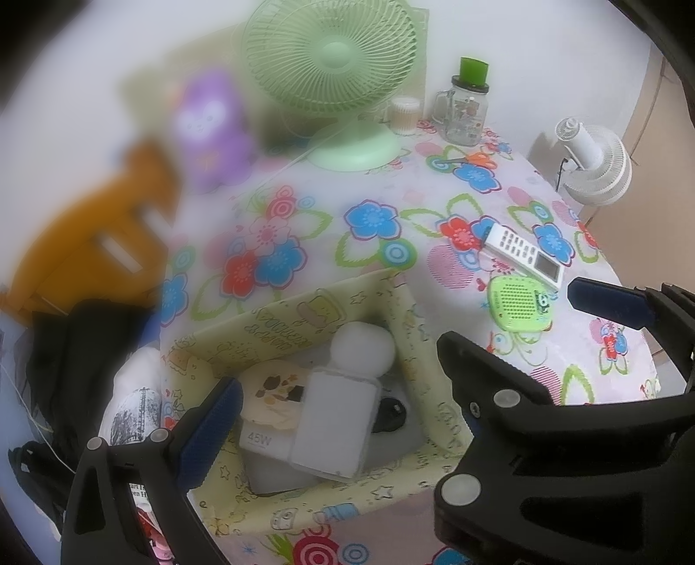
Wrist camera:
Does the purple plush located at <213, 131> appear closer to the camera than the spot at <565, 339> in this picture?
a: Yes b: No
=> b
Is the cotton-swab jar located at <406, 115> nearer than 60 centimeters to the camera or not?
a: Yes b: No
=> a
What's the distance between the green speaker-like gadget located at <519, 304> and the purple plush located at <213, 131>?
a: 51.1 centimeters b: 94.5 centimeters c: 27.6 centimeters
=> a
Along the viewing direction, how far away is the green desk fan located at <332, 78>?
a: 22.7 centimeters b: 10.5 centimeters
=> a
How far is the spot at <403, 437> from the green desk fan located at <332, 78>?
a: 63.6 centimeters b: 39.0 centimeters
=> b
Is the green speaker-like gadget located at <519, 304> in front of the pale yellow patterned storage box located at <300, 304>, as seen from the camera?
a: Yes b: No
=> b
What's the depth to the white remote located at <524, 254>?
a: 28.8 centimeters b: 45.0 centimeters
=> a
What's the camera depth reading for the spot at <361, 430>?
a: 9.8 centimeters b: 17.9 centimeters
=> b
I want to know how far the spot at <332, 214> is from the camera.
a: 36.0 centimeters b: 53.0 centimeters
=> a
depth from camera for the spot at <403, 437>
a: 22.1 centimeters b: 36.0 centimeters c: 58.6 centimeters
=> a
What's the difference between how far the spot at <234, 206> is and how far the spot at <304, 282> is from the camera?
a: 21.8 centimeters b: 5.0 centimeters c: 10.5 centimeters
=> b
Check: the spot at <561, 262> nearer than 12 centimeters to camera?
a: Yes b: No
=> b
